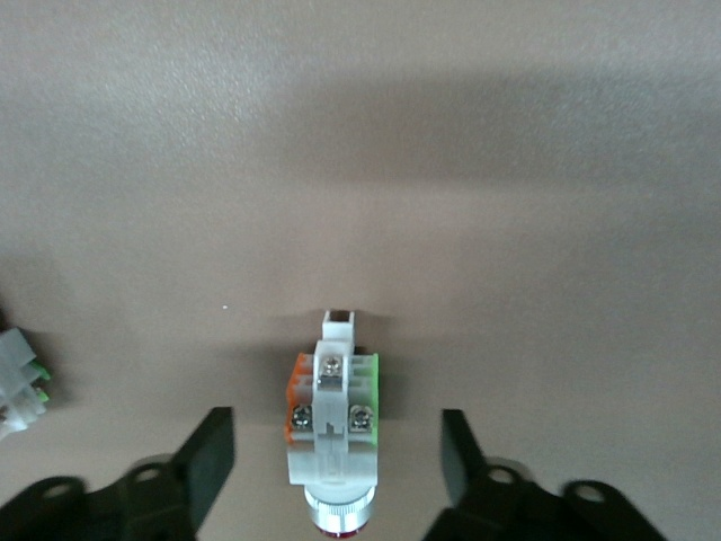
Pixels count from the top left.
1. Depth-wise, pixel (569, 157) or pixel (676, 466): which comes first?
pixel (569, 157)
2. distance camera pixel (515, 276)
In cm, please. No need to be exact. Just the number.
16
3. Need depth of pixel (365, 282) from the camera. In cm, please. No need to be exact. Just the number.
16
4. Pixel (228, 325) and pixel (594, 153): which is further from the camera?
pixel (228, 325)
5. From where this photo was taken, how far away is pixel (241, 27) in cm? No need to be exact. Just the number.
13
6. How far is pixel (515, 276) located from pixel (569, 157) in cm? No need to be exact. Just the number.
4
7. I'd like to know the distance between pixel (676, 466) and pixel (365, 282). In cm, please. No need to be exact. Just the number.
16
